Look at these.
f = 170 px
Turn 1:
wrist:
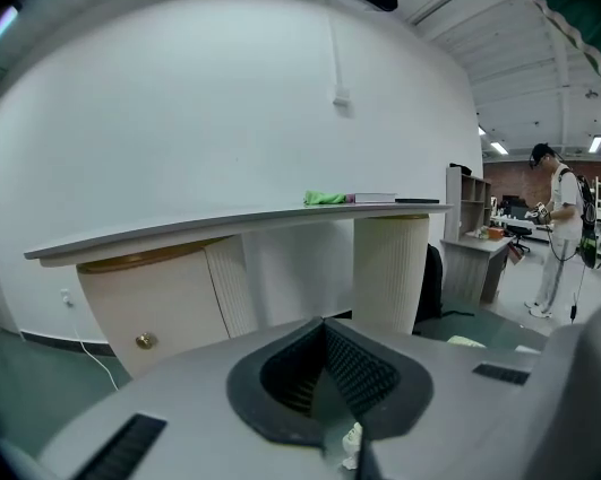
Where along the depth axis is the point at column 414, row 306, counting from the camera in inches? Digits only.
21.7

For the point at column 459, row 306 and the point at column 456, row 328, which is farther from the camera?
point at column 459, row 306

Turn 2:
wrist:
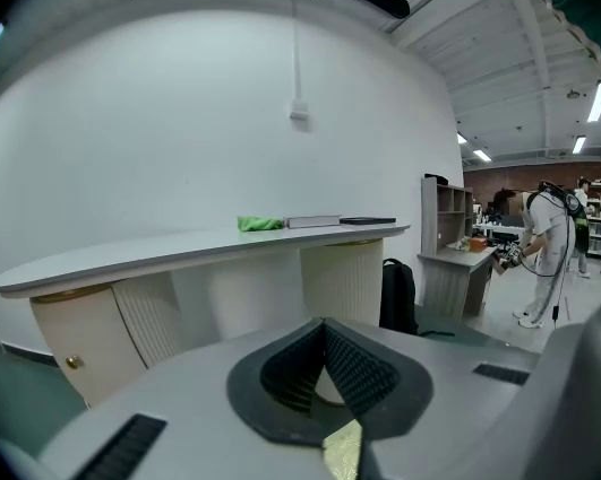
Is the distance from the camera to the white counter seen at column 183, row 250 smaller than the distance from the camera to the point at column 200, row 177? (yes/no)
yes

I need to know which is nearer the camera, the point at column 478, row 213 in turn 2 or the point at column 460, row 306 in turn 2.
point at column 460, row 306 in turn 2

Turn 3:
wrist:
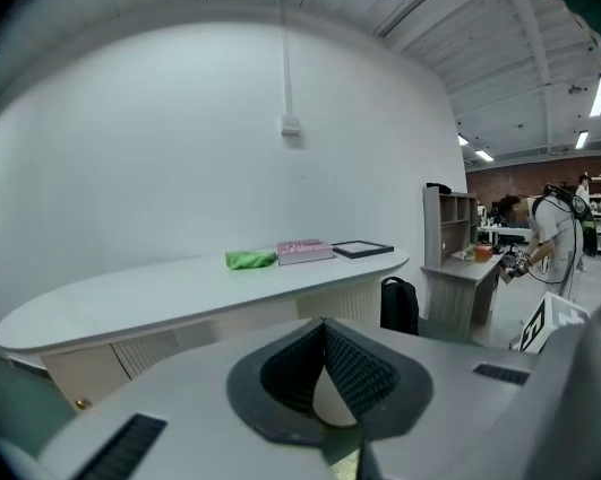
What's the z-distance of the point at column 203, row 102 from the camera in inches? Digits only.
23.5

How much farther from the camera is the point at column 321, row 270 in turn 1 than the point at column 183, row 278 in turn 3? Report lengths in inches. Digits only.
18.4

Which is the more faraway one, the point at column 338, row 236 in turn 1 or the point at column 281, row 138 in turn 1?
point at column 338, row 236 in turn 1

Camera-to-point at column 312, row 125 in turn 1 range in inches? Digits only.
27.8

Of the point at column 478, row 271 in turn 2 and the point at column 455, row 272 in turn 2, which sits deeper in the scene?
point at column 478, row 271 in turn 2

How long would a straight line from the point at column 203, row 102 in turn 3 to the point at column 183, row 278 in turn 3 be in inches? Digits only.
29.4

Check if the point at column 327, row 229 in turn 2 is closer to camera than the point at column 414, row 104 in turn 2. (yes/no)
yes

